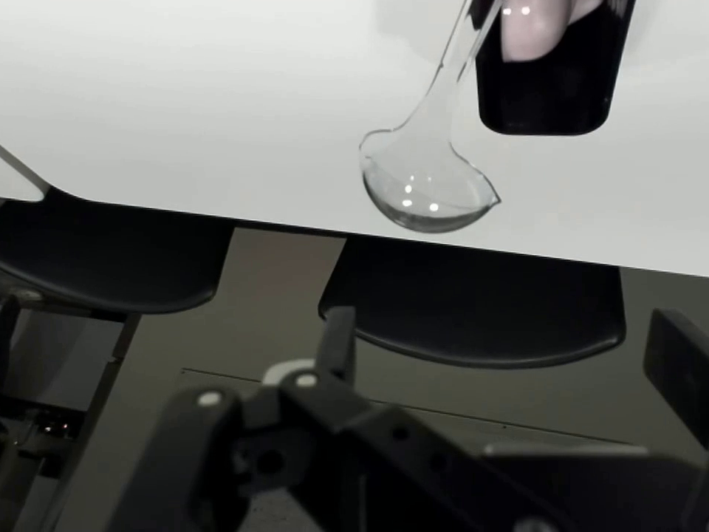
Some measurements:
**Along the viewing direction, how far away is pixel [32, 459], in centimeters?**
Approximately 379.2 cm.

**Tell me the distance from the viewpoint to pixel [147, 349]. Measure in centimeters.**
Close to 208.9 cm.

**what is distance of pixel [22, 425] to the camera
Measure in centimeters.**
Maybe 390.1 cm.

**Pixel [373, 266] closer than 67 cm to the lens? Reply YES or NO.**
NO

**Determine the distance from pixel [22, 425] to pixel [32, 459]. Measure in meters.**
About 0.253 m apart.

